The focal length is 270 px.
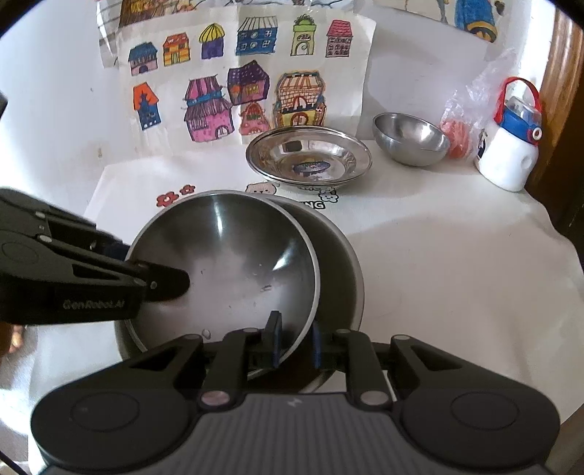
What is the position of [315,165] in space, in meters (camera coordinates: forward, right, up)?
(0.361, 0.027, 0.123)

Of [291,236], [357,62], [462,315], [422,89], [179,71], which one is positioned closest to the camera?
[291,236]

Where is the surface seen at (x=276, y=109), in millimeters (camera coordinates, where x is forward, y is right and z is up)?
(379, -31, 226)

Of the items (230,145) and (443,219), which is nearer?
(443,219)

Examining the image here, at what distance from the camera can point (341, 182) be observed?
299 mm

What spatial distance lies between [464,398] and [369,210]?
0.286m

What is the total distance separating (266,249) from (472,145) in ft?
1.333

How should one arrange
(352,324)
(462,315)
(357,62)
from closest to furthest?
(352,324) < (462,315) < (357,62)

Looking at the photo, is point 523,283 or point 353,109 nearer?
point 523,283

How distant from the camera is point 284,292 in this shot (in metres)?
0.172

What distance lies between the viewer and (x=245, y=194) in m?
0.172

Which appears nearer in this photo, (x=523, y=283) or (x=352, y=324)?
(x=352, y=324)

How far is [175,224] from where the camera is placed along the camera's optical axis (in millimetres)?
170

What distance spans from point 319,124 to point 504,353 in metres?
0.408

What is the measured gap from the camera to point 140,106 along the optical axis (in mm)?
332

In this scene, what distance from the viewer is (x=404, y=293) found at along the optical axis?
241 millimetres

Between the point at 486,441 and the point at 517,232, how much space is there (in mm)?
397

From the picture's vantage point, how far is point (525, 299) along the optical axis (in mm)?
227

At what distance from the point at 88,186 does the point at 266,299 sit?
49.3cm

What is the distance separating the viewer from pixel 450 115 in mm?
356

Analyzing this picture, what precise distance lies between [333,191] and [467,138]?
26.1cm

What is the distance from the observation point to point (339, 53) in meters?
0.319

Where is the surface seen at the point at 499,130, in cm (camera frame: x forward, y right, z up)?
(31.3, 33.1, 20.1)
